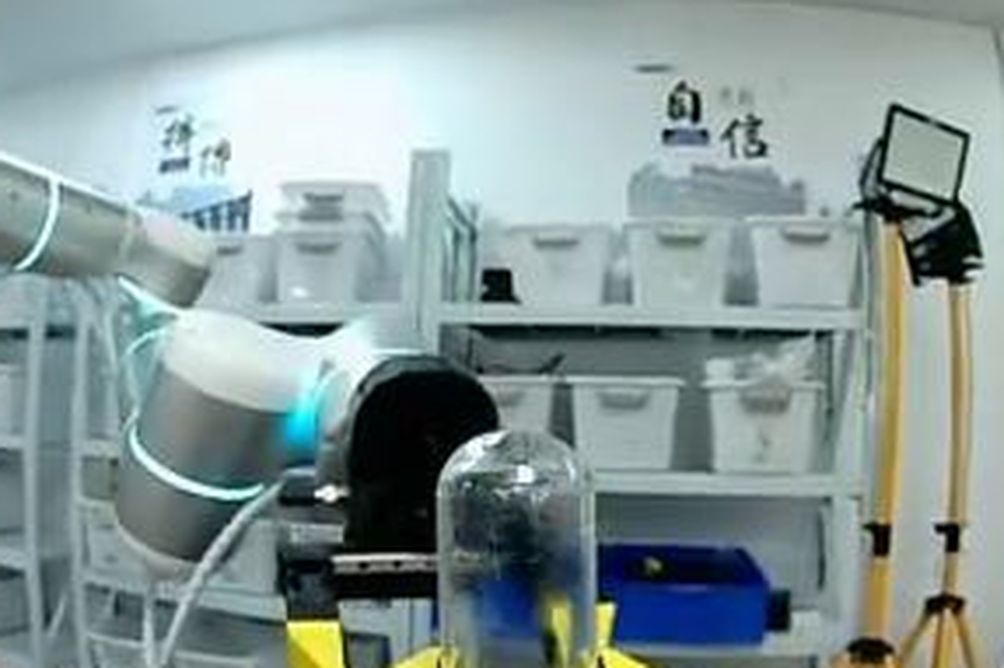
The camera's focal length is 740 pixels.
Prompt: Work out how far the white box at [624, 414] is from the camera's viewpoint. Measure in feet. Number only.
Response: 6.0

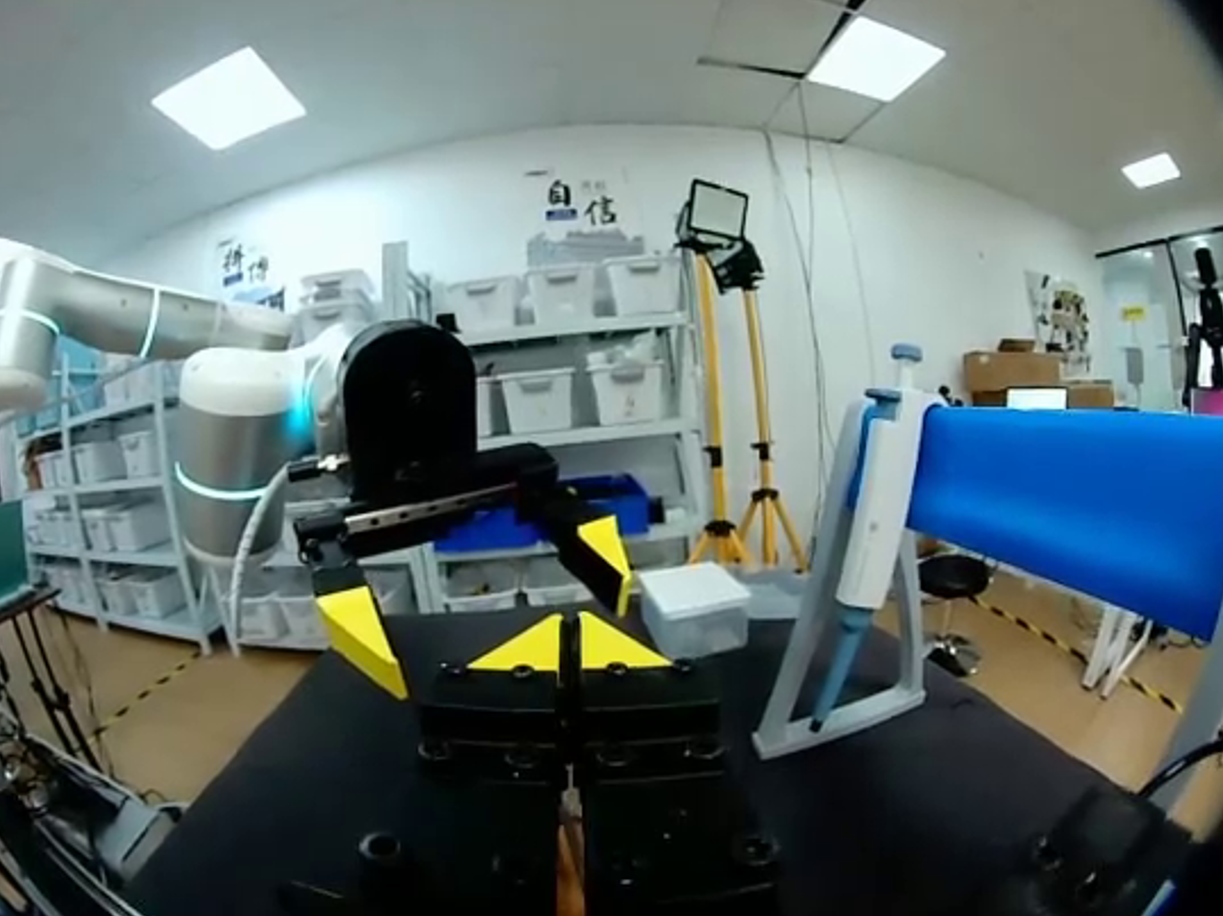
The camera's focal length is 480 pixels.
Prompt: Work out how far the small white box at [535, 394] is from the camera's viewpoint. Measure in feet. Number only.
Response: 6.0

